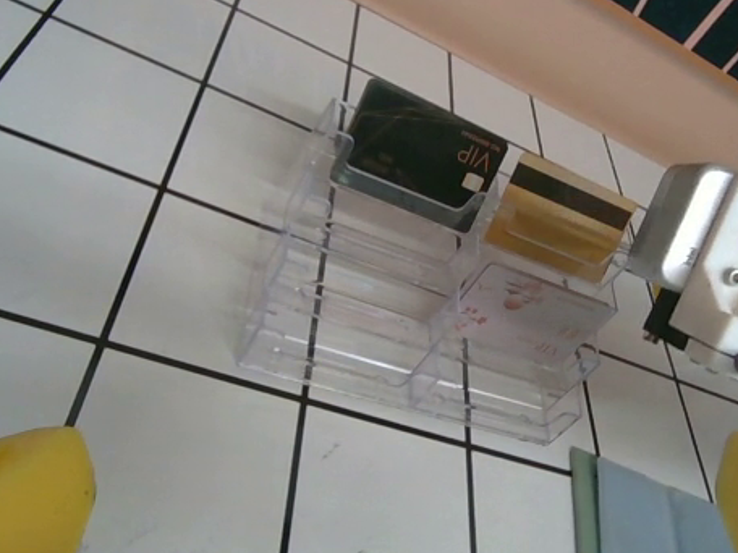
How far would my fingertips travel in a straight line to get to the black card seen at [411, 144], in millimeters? 240
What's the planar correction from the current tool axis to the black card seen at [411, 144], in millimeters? 5 right; 33 down
